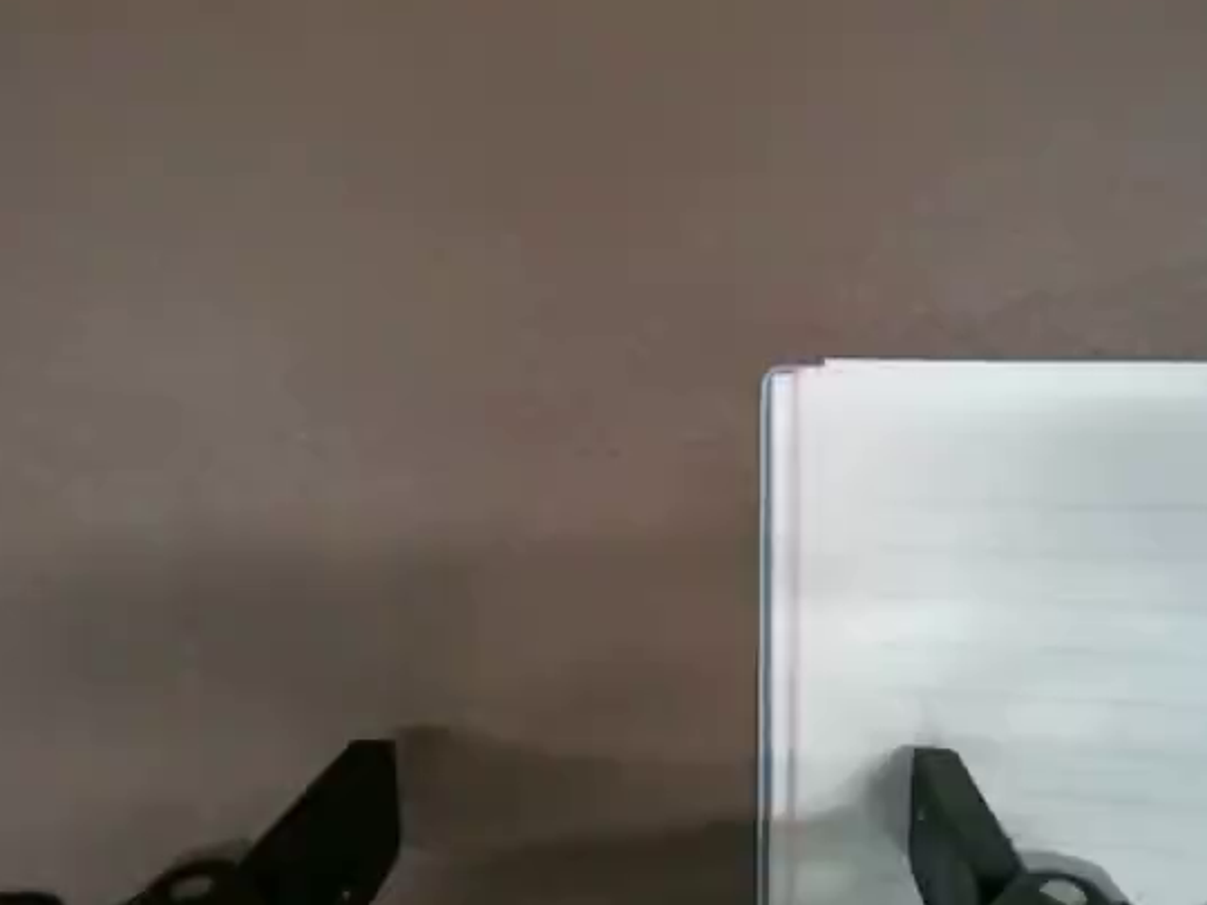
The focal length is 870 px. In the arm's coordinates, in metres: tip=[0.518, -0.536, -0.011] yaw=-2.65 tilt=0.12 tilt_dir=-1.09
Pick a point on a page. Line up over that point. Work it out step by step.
Page: at (1103, 597)
Going straight down, the gripper lands at: (657, 756)
Offset right in the picture: about 0.076 m
Offset up in the picture: about 0.030 m
Picture right, in the arm's axes = (cos(yaw), sin(yaw)) = (cos(-2.65), sin(-2.65)) = (-0.882, -0.472)
Picture up, in the arm's axes = (-sin(yaw), cos(yaw)) = (0.472, -0.882)
Move = offset right * picture right + offset up * picture up = 0.076 * (-0.882, -0.472) + 0.030 * (0.472, -0.882) = (-0.053, -0.062) m
Goal = tip + move = (0.518, -0.536) + (-0.053, -0.062) = (0.465, -0.598) m
Length of the move = sqrt((-0.053)^2 + (-0.062)^2) = 0.082 m
Lined up before the move (within 0.02 m)? 0.082 >= 0.02, so no
